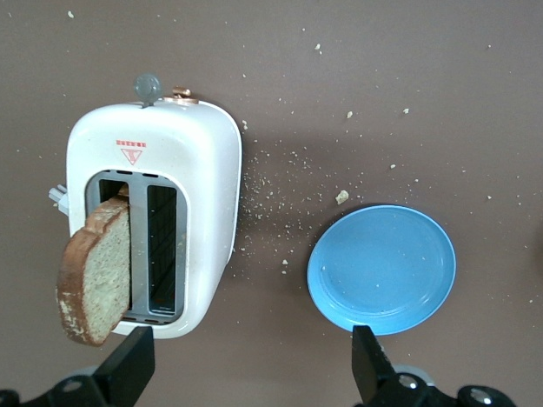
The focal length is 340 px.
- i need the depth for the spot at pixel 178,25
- roughly 387 mm
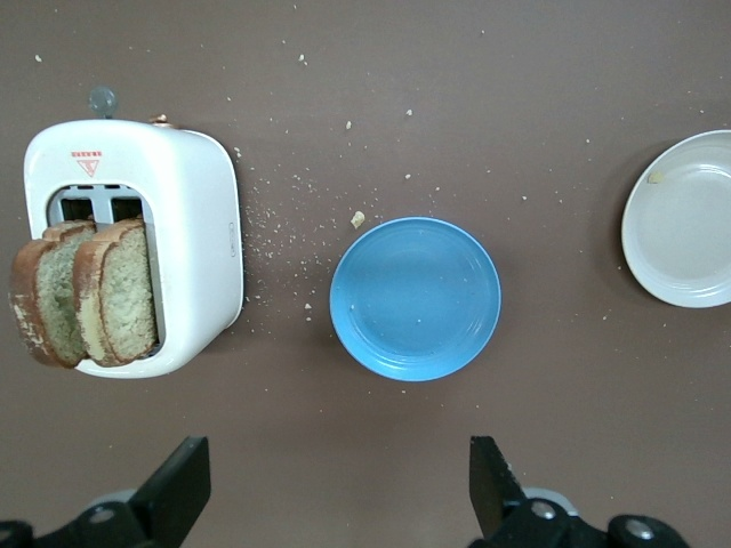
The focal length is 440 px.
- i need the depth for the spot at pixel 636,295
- roughly 534 mm
